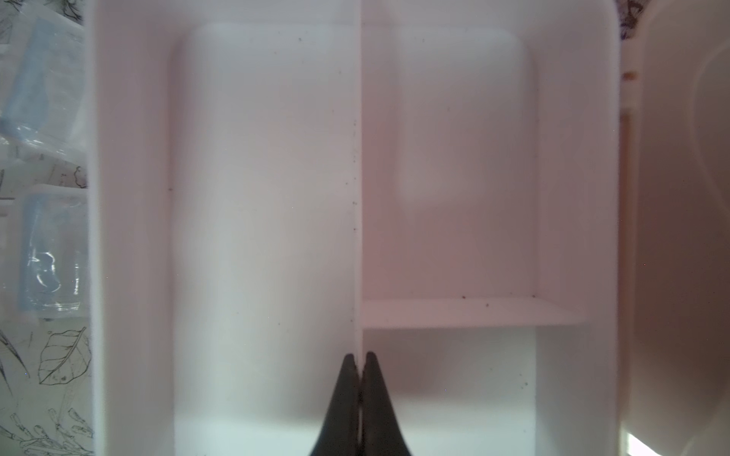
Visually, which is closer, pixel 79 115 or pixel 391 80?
pixel 391 80

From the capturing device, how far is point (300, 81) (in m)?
0.103

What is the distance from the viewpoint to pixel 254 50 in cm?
10.3

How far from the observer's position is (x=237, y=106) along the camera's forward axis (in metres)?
0.103

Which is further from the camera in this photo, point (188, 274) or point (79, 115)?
point (79, 115)

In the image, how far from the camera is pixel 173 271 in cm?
10.3

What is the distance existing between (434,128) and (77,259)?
0.283 m

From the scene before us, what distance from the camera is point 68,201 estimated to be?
0.649 feet

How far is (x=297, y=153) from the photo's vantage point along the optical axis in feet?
0.341

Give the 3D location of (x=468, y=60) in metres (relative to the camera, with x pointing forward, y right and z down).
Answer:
(0.105, 0.045, -0.062)

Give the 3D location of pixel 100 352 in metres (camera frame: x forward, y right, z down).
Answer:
(0.084, -0.084, 0.040)

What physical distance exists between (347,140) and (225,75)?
5.4cm

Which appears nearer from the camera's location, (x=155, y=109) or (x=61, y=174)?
(x=155, y=109)

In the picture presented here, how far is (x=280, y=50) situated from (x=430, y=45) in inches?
2.39

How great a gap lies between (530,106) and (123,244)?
16.0 cm

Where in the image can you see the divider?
(358, 158)

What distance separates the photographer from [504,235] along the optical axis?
0.359 ft

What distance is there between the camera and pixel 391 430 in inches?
2.46
